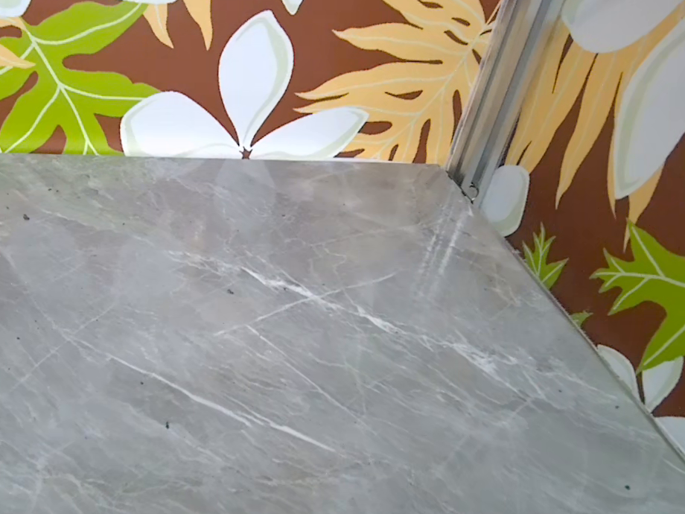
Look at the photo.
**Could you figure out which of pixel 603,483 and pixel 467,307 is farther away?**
pixel 467,307

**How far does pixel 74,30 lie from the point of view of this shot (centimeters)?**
38.9 centimetres

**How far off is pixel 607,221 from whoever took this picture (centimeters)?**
41.8 centimetres

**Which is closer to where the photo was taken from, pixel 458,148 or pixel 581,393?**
pixel 581,393

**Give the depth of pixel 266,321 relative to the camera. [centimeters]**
29.2 centimetres

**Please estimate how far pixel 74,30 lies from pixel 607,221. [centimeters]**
43.0 centimetres

